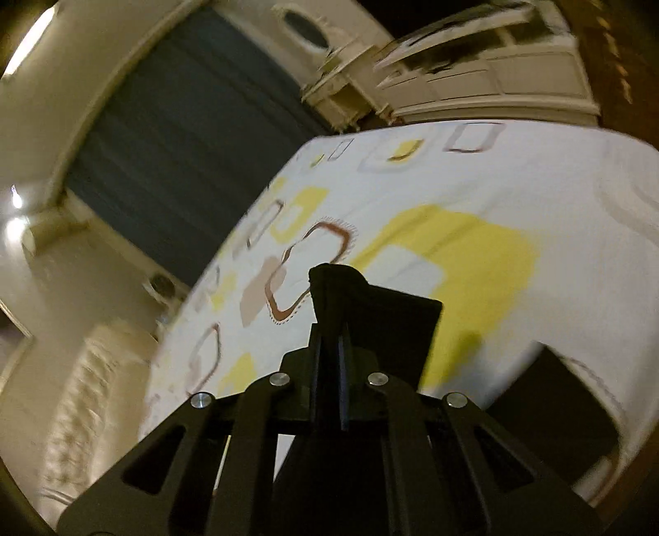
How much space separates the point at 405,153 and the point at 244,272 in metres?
0.57

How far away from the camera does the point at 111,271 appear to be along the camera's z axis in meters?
2.05

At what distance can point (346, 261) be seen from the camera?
39.9 centimetres

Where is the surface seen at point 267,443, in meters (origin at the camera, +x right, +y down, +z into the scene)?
(-0.016, 0.046, 0.053)

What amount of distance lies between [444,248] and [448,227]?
0.03 meters

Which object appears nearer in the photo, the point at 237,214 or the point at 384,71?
the point at 384,71

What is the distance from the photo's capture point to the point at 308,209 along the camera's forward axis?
0.65 m

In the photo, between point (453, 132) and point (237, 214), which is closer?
point (453, 132)

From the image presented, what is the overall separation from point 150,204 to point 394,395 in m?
3.03

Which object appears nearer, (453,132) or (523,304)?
(523,304)

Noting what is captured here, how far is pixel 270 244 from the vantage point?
2.365 feet

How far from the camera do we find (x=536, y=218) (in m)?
0.19

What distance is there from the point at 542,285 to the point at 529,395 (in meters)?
0.09

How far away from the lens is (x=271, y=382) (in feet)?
0.25

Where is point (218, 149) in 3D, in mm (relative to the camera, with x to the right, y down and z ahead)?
(-1191, -1253, 2332)

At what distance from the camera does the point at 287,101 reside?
2.38 metres

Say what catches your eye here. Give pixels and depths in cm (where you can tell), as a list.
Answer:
- pants (552, 400)
- pant leg (370, 313): 14.1 cm
- sheet (473, 256): 24.0 cm

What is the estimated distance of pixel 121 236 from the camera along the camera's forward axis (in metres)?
2.23
